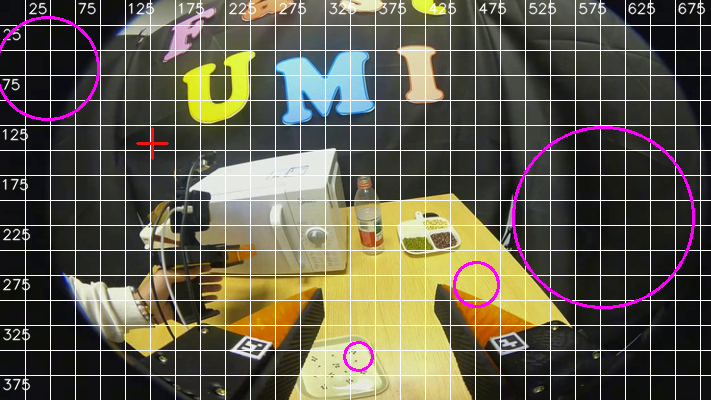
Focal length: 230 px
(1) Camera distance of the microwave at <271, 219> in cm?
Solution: 39.9
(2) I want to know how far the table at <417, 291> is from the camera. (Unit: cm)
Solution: 40.8
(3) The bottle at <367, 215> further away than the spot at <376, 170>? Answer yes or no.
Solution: No
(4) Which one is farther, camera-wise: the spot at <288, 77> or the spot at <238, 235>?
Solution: spot at <288, 77>
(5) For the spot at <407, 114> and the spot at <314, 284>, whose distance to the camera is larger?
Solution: spot at <407, 114>
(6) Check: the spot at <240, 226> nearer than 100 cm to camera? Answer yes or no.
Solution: Yes
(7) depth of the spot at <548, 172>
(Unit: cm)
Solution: 50.0
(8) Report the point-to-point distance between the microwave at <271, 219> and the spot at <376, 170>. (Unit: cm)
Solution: 49.1
